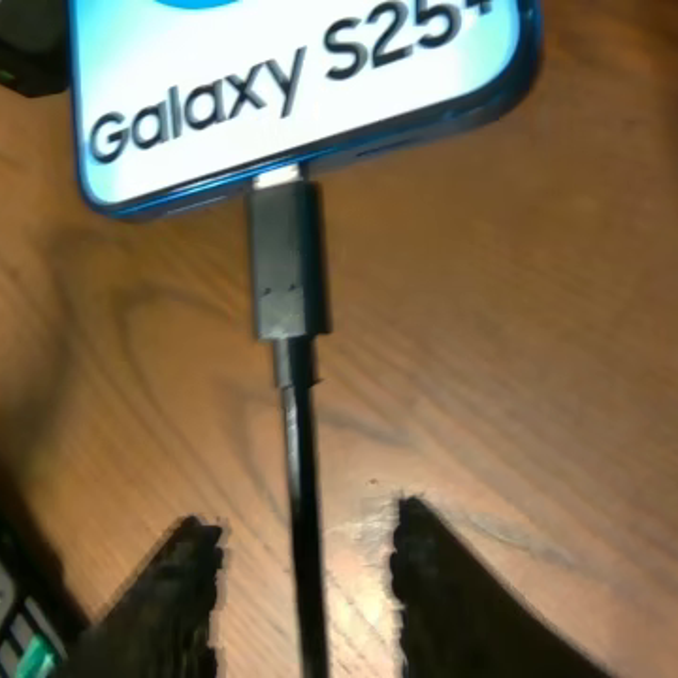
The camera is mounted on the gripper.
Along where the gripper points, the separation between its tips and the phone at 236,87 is 2.8 cm.
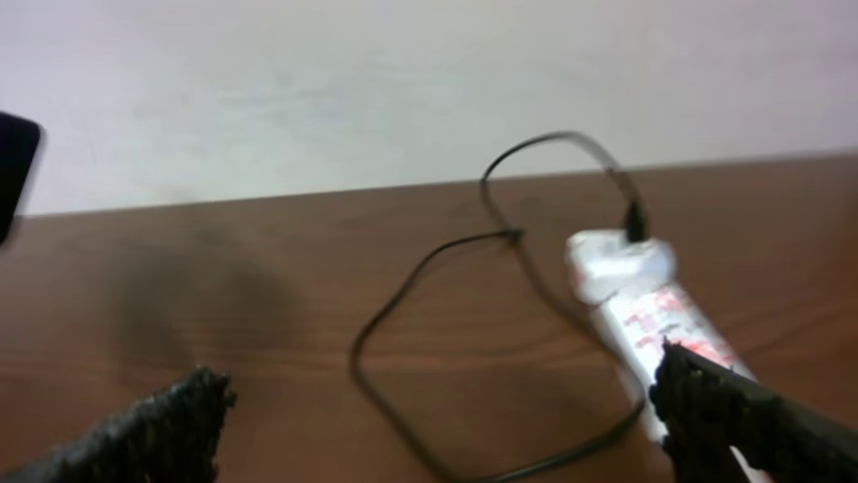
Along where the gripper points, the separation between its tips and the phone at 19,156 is 14.8 cm.
